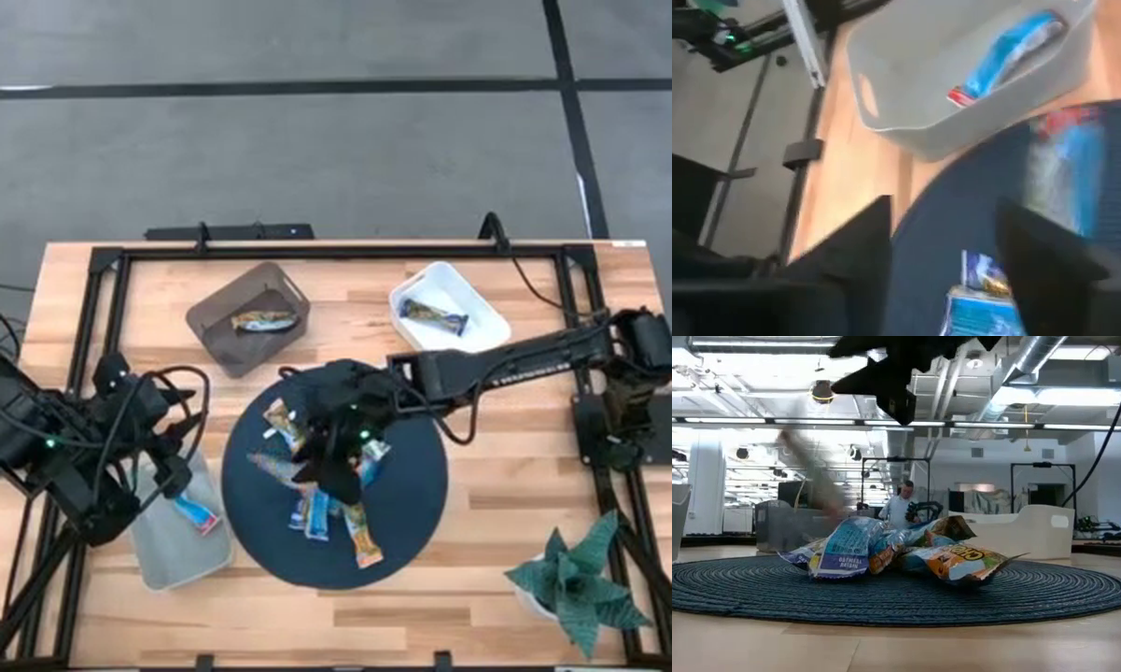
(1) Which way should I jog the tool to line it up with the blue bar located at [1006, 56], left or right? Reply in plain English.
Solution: Right.
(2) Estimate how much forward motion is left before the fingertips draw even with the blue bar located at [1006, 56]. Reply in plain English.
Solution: Close to 9.0 inches.
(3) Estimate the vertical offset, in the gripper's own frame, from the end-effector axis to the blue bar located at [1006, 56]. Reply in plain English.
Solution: The blue bar located at [1006, 56] is 1.0 inches up.
